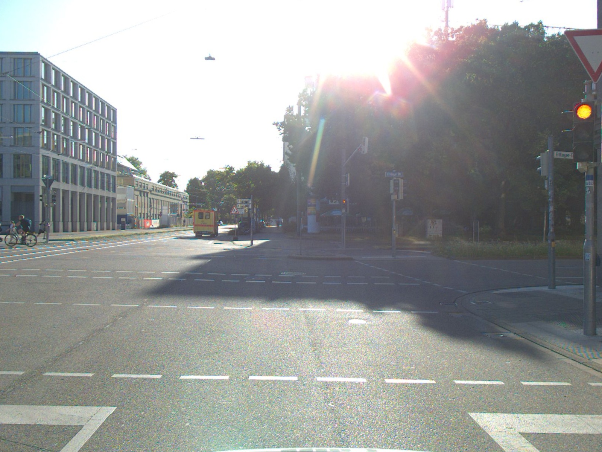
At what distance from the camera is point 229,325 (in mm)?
9352

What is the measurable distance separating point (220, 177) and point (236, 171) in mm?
2436

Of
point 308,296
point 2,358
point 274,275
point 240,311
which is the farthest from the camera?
point 274,275

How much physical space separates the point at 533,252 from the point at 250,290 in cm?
1488

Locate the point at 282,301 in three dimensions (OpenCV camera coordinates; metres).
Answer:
(-0.37, 1.46, 12.38)

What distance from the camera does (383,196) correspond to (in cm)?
4831

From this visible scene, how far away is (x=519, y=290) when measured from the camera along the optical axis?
1445 cm

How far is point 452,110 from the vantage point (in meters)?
43.8

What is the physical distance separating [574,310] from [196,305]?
6827 millimetres

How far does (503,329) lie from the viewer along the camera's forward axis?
379 inches

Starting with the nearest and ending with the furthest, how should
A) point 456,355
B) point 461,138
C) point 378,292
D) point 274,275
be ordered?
1. point 456,355
2. point 378,292
3. point 274,275
4. point 461,138

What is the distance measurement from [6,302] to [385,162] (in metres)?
34.8

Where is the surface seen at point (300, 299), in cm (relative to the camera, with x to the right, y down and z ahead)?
(-2, 146, 1263)

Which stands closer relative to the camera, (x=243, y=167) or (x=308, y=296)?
(x=308, y=296)

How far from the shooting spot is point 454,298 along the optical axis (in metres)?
13.4

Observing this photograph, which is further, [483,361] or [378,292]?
[378,292]

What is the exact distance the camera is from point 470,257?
24317 mm

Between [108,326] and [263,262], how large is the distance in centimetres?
1366

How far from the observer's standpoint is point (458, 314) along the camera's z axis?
11.1 metres

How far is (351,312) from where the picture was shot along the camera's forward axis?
36.2 feet

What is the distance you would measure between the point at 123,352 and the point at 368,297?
7203mm

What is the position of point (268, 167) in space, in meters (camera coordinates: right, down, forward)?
(-4.02, -6.97, 75.58)

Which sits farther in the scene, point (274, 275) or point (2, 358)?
point (274, 275)
